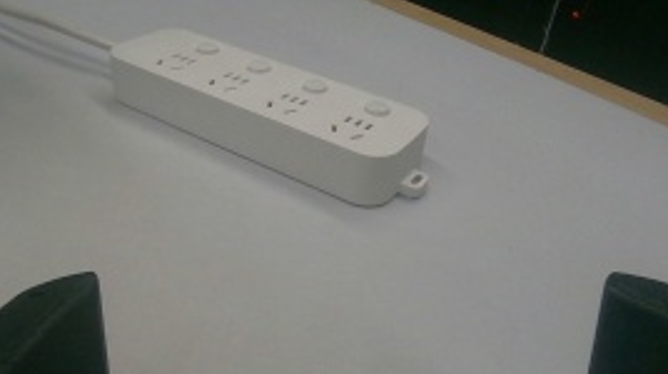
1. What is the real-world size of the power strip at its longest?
roughly 19.6 cm
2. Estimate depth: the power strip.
roughly 28.0 cm
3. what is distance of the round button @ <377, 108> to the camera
roughly 30.5 cm
